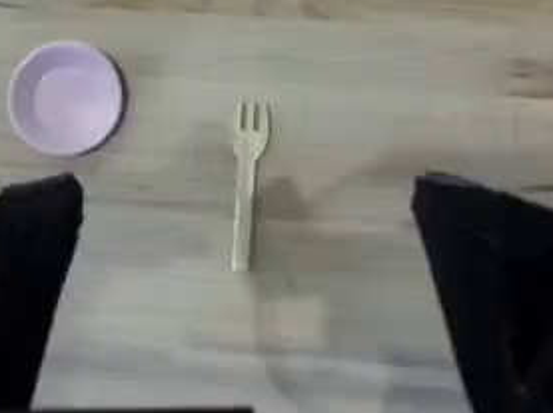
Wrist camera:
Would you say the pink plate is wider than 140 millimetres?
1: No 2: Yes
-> 1
